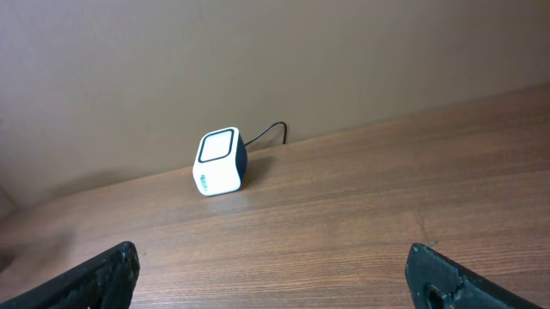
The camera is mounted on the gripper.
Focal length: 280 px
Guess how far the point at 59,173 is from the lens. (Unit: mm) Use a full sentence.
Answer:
The z-distance from the camera to the point at 59,173 is 807 mm.
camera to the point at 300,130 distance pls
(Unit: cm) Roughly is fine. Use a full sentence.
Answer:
The point at 300,130 sits 63 cm from the camera.
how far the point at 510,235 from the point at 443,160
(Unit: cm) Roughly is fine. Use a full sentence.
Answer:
The vector from the point at 510,235 to the point at 443,160 has a length of 15 cm.
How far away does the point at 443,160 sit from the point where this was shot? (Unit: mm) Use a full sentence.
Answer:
From where the picture was taken, the point at 443,160 is about 409 mm away.
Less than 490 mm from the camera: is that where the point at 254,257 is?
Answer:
yes
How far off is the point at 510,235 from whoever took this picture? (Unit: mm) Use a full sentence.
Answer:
The camera sees the point at 510,235 at a depth of 273 mm.
